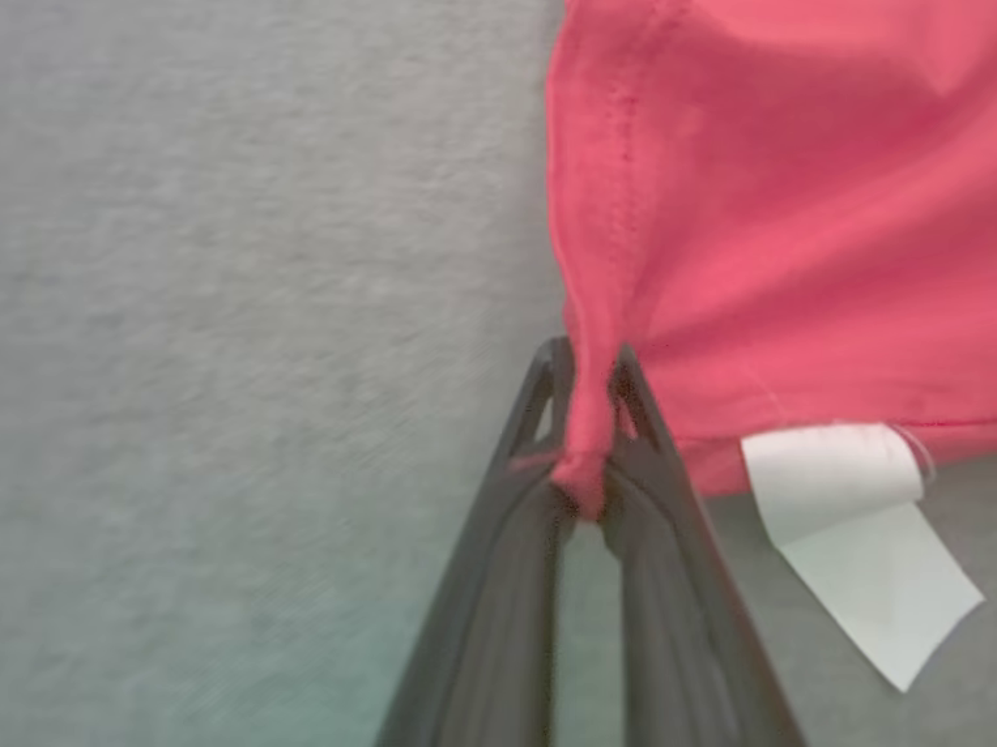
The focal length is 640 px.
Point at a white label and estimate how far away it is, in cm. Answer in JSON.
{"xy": [860, 538], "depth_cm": 12.7}
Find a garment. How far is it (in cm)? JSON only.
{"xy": [925, 200], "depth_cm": 13.9}
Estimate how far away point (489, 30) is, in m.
0.16
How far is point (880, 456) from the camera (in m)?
0.12
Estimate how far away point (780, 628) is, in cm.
11.9
